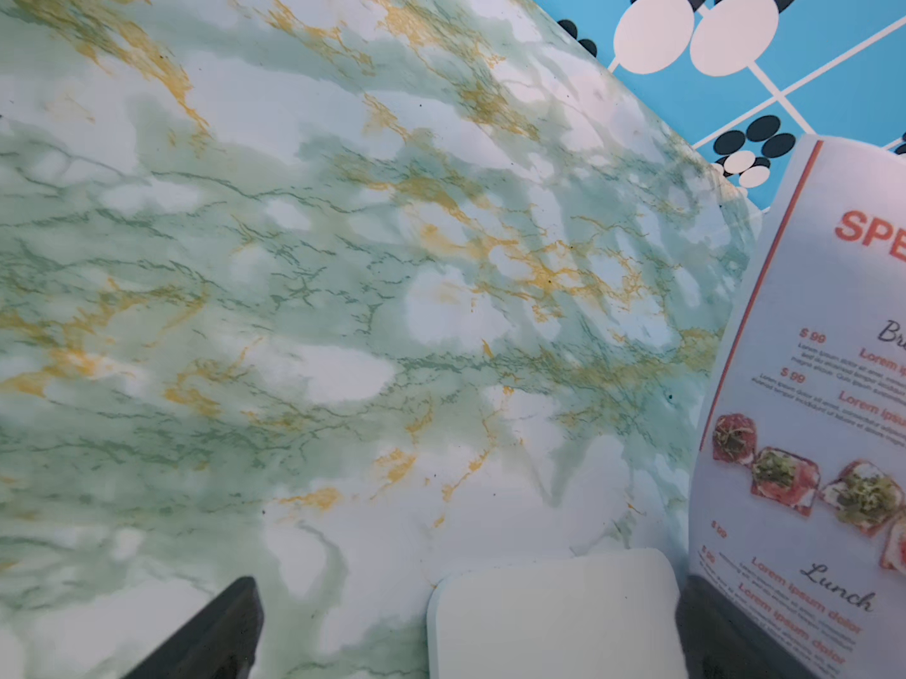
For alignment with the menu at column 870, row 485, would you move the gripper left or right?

Right

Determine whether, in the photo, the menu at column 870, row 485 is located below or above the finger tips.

Above

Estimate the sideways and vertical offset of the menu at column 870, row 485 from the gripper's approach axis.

16.9 cm to the right, then 3.6 cm down

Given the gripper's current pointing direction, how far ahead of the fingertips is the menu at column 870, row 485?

About 7.2 cm

